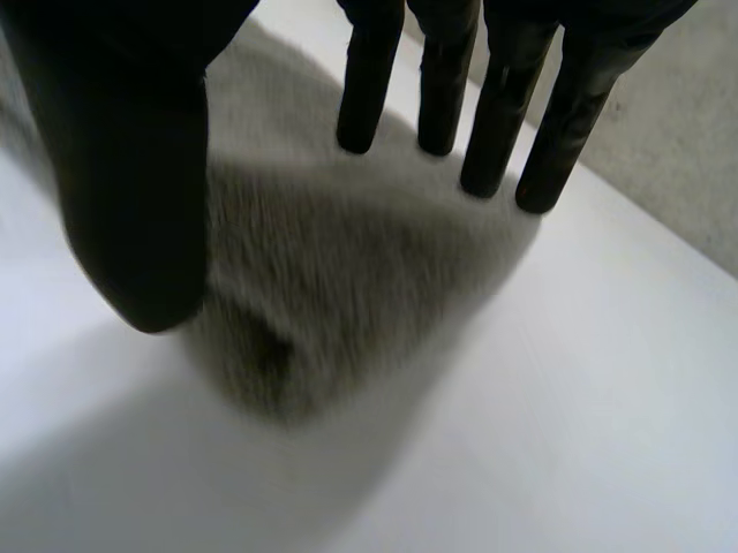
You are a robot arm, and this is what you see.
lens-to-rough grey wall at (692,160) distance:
20.7 inches
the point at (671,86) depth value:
20.8 inches
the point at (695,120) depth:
20.4 inches
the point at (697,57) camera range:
20.0 inches
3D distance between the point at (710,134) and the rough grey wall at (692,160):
1.3 inches
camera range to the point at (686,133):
20.7 inches
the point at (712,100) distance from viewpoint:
19.9 inches
